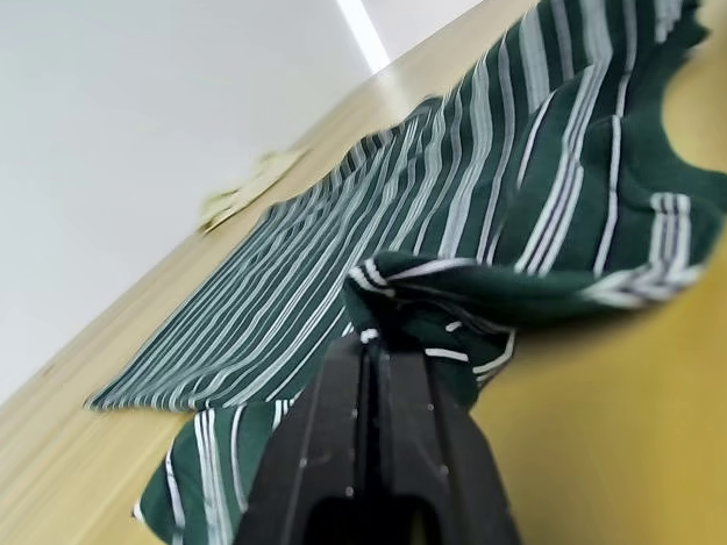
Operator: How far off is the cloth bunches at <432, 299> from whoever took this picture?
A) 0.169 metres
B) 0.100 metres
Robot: B
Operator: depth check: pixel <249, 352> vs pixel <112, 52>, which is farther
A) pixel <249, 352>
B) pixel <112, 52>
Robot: B
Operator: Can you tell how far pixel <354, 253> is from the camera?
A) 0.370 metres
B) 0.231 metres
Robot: B
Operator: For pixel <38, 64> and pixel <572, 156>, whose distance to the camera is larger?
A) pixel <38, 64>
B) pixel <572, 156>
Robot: A
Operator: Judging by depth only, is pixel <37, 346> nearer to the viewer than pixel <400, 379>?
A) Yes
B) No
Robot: B
